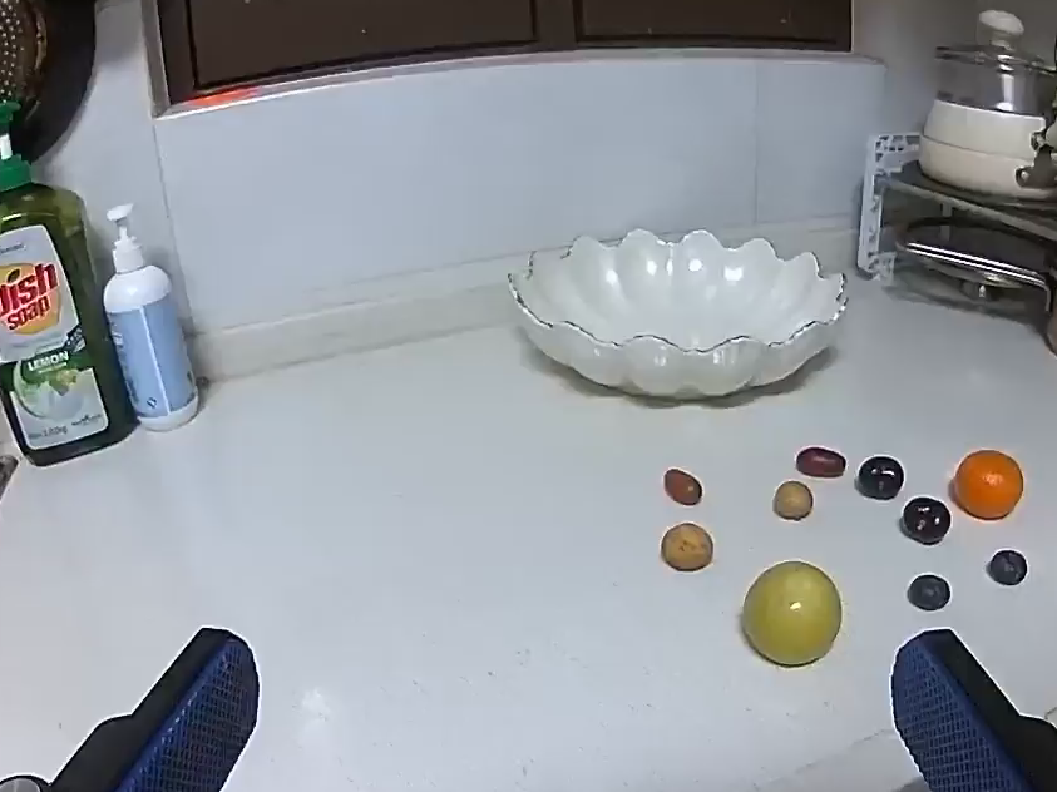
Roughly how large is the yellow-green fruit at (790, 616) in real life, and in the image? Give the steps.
True size ≈ 4.9 cm
Edges: (768, 662), (816, 566)
Apparent size = √((816 - 768)² + (662 - 566)²) = 107 px
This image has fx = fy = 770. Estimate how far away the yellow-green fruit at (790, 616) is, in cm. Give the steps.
Distance = focal length · true size / apparent size = 770 · 4.9 / 107 = 35.3 cm
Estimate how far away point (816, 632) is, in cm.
33.0
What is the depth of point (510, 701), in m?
0.336
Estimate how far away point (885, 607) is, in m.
0.373
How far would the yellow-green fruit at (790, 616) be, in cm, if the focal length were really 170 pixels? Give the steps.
Distance = focal length · true size / apparent size = 170 · 4.9 / 107 = 7.8 cm
